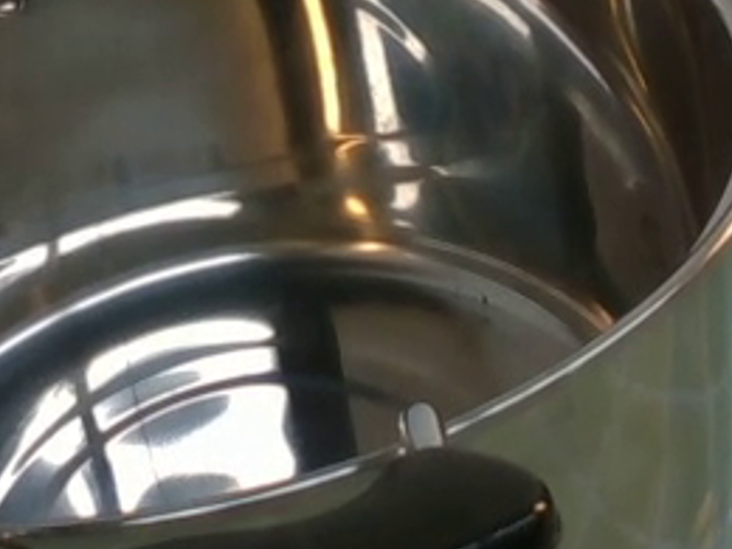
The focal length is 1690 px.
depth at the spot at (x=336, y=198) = 0.446 m
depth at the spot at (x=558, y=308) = 0.424 m
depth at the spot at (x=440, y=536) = 0.196 m
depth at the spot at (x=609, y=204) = 0.393 m
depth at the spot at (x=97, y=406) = 0.438 m
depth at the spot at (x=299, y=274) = 0.451 m
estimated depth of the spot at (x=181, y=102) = 0.434 m
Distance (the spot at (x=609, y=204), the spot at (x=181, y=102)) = 0.113 m
